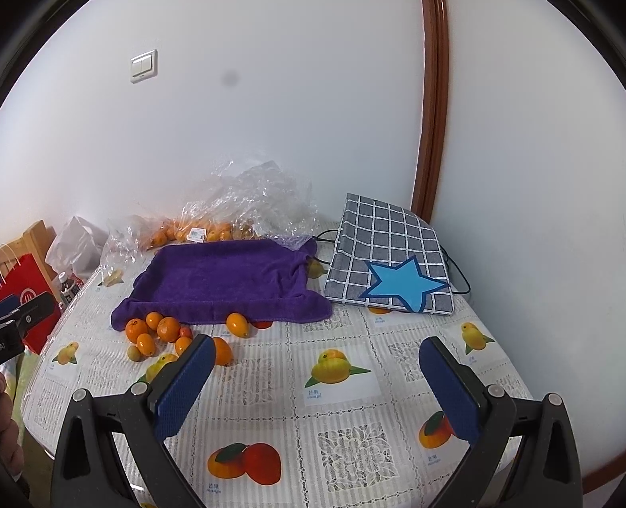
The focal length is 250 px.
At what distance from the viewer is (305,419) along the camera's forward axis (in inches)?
9.37

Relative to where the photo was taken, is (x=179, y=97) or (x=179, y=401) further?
(x=179, y=97)

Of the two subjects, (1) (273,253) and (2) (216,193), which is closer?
(1) (273,253)

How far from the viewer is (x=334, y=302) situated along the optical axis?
0.41 m

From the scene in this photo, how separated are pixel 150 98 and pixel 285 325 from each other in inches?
27.49

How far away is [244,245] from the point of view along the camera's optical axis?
536 mm

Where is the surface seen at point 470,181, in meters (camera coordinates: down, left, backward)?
(-0.184, -0.384, -0.492)

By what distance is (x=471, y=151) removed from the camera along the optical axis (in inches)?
18.40

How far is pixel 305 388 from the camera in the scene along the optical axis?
275 mm

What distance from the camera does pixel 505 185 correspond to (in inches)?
14.96

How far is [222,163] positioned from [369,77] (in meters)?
0.47

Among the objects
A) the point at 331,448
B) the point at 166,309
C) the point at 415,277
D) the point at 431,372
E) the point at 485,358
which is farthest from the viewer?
the point at 415,277

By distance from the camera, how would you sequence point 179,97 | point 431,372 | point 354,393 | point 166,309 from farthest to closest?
point 179,97, point 166,309, point 354,393, point 431,372

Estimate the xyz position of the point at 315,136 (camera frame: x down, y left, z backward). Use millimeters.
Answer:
(-316, -5, -604)

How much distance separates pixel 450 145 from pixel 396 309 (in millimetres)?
483

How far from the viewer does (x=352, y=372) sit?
11.63 inches

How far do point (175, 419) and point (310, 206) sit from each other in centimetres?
48.1

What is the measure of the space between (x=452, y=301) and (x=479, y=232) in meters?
0.22

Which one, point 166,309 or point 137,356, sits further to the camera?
point 166,309

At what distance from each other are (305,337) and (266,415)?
136mm

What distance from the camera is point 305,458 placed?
196 mm

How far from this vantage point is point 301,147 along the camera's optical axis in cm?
61.6

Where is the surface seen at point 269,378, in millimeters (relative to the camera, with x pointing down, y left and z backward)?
(162, 57, -288)
